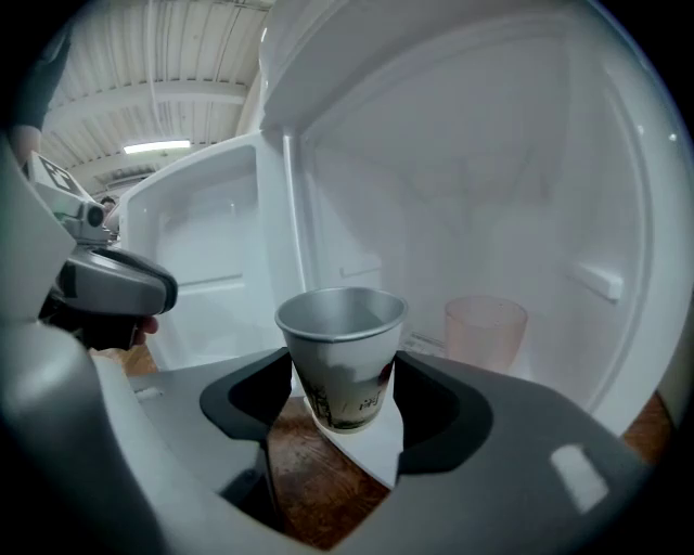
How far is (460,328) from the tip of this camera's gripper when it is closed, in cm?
12.3

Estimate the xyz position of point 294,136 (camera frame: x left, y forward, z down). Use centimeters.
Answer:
(5.6, 14.5, -15.2)

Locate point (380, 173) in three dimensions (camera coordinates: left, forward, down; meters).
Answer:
(-0.053, 0.222, -0.151)

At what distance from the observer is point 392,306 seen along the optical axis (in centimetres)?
9.1

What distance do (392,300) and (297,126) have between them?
7.74 inches

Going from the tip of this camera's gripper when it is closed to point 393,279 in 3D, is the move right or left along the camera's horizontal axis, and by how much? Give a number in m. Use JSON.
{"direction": "right", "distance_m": 0.083}

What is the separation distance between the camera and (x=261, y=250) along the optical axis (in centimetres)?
19.6

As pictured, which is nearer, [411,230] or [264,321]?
[264,321]

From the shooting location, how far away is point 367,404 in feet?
0.25

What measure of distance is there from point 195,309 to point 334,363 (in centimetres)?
26.5

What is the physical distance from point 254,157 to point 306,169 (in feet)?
0.26

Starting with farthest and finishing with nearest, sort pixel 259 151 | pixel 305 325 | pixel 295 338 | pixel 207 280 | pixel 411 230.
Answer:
pixel 411 230
pixel 207 280
pixel 259 151
pixel 305 325
pixel 295 338

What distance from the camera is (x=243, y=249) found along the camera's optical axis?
0.639 feet

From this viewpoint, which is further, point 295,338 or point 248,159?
point 248,159

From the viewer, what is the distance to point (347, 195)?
0.19 m

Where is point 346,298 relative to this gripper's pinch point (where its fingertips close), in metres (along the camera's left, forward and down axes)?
(-0.008, 0.000, -0.036)

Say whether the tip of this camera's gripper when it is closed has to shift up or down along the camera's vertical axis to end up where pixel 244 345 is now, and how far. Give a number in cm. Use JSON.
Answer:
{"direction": "down", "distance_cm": 5.7}

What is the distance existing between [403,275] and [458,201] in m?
0.14

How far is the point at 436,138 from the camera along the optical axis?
160 mm

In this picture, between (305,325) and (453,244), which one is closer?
(305,325)

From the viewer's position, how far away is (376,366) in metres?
0.07

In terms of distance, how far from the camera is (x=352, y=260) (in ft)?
0.66

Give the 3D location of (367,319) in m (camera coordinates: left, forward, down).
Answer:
(-0.014, 0.102, 0.030)

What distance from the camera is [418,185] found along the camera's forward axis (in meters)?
0.23

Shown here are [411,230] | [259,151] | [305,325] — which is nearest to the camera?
[305,325]

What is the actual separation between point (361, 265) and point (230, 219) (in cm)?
18.8

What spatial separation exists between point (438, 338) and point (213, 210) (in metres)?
0.39
